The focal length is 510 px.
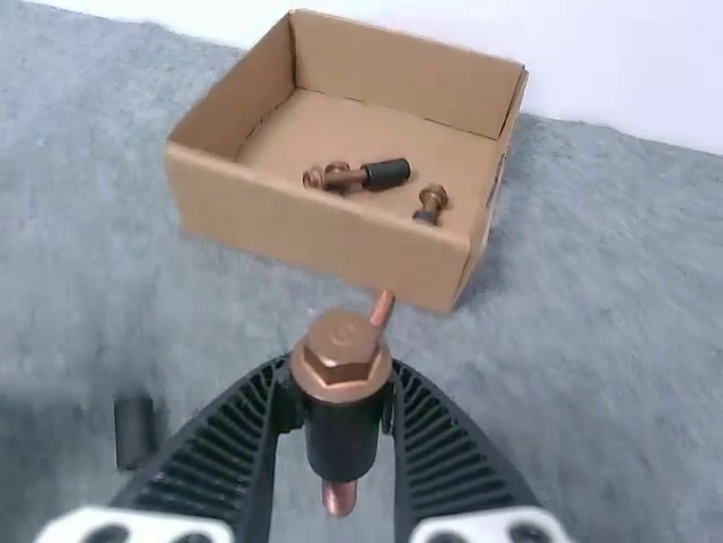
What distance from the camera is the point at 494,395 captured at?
0.289 meters

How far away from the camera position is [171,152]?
0.292 meters

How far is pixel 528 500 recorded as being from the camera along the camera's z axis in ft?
0.269

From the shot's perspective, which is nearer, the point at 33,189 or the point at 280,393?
the point at 280,393

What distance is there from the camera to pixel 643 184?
1.298ft

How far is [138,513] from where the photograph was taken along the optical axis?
7.4cm

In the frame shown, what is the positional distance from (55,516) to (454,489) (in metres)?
0.240

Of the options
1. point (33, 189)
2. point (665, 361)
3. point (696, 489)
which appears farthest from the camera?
point (33, 189)

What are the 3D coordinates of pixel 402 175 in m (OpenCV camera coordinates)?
(0.022, -0.069, 0.369)

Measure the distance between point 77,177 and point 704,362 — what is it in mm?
433

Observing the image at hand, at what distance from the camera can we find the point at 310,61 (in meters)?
0.420

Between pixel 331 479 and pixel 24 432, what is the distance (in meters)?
0.212

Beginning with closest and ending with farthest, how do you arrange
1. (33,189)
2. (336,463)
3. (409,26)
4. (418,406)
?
1. (418,406)
2. (336,463)
3. (33,189)
4. (409,26)

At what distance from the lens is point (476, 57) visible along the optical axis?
37.8cm

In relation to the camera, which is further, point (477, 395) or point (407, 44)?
point (407, 44)

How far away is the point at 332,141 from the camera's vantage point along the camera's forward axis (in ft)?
1.314

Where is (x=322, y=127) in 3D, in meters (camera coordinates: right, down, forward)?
(-0.040, -0.116, 0.410)

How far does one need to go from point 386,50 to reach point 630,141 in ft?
0.707

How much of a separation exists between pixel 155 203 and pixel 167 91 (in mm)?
127

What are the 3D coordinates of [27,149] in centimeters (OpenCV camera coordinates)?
(-25.5, -9.0, 37.7)

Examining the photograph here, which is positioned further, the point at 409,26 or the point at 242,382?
the point at 409,26

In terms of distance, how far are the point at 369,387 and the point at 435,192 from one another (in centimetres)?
25.8

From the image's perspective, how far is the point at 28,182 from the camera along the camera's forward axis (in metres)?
0.358
